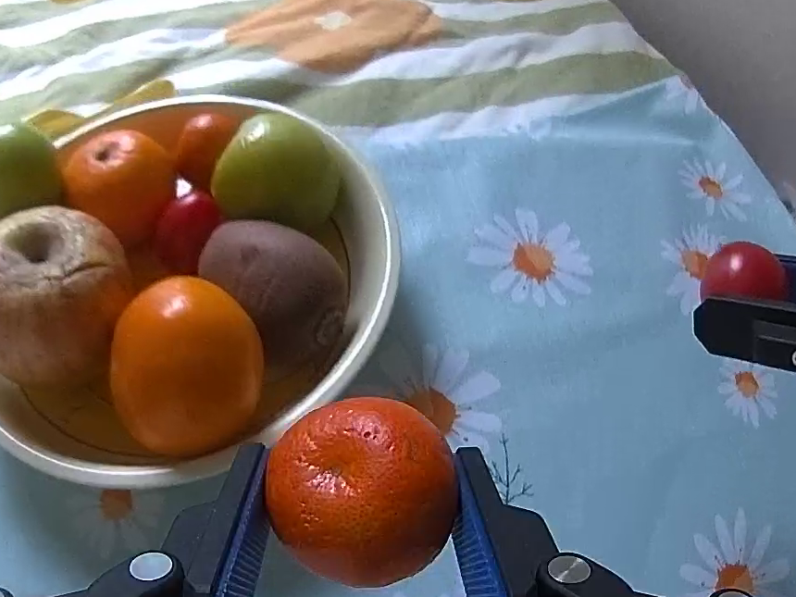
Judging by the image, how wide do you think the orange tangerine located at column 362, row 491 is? about 0.036 m
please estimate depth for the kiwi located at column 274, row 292 about 0.201 m
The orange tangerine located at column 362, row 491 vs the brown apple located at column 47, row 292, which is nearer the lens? the orange tangerine
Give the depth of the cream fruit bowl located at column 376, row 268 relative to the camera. about 0.227 m
